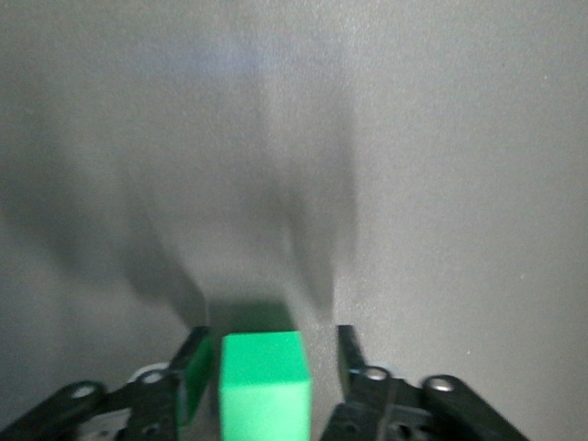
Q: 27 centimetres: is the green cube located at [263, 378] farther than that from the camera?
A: No.
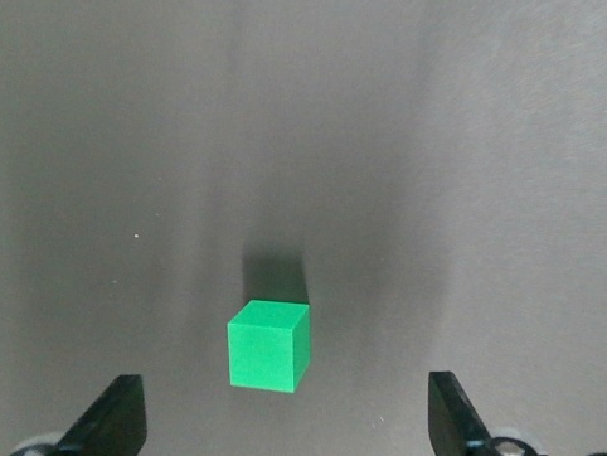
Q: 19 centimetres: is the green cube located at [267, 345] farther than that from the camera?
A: Yes.
